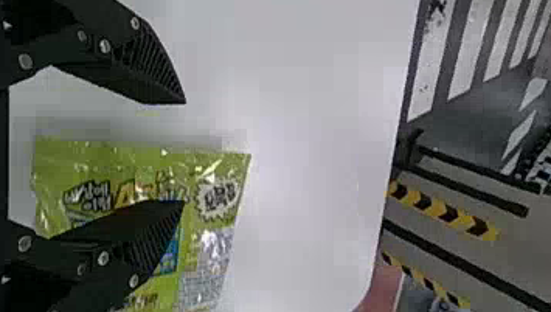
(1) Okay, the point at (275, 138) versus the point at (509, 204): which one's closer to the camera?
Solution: The point at (275, 138).
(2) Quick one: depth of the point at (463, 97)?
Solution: 314 centimetres.
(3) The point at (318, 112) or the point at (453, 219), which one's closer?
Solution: The point at (318, 112).
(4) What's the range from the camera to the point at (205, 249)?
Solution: 34 centimetres.
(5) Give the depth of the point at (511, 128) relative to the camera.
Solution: 556 centimetres.
